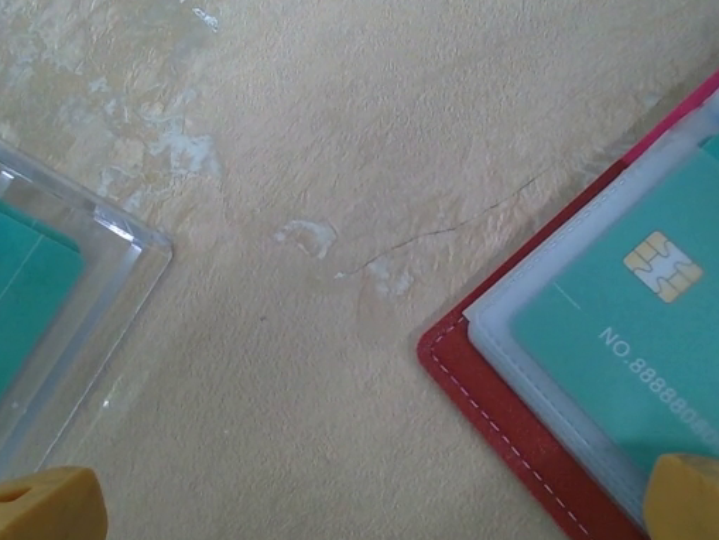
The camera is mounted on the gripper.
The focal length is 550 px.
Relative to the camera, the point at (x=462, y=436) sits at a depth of 111mm.
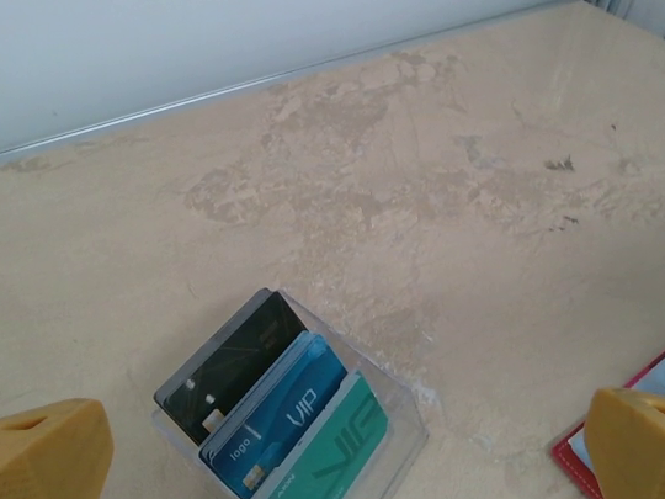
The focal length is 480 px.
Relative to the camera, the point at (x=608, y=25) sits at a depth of 659mm.
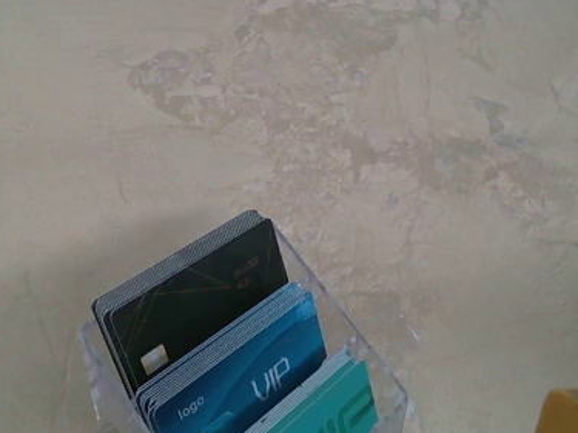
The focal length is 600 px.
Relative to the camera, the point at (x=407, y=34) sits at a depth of 537mm.
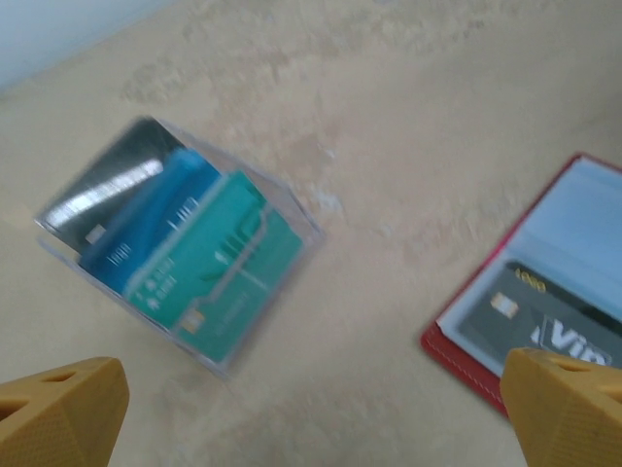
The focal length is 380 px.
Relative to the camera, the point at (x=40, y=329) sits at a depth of 255mm.
